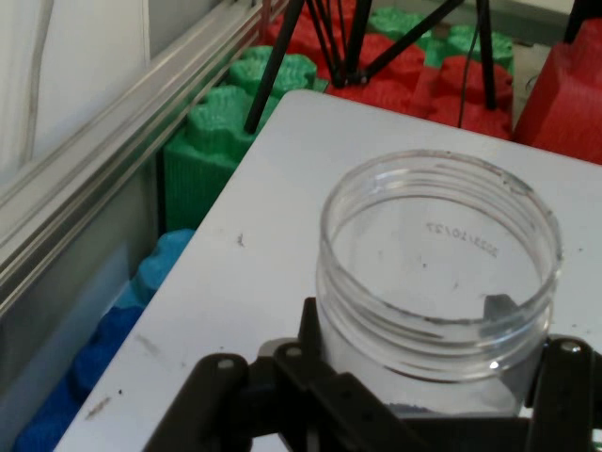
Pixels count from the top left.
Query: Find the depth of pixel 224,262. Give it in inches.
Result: 18.5 in
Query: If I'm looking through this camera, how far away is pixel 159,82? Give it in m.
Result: 0.706 m
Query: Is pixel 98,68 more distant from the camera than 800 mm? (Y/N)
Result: N
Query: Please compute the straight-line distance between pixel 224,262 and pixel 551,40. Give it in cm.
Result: 96.5 cm
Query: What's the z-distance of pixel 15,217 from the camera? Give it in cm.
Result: 47.8 cm
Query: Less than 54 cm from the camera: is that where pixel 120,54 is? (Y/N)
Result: N
